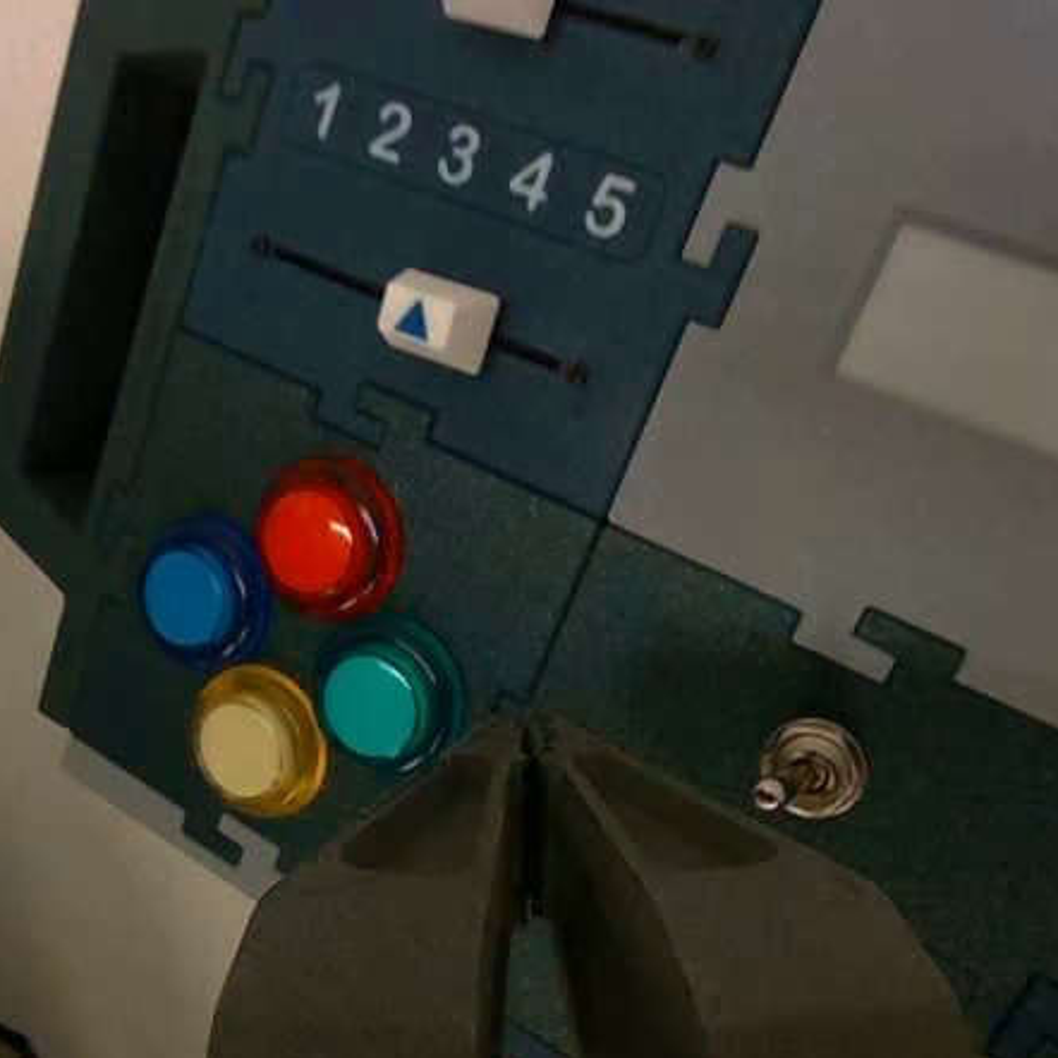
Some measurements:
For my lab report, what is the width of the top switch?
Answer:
1.7 cm
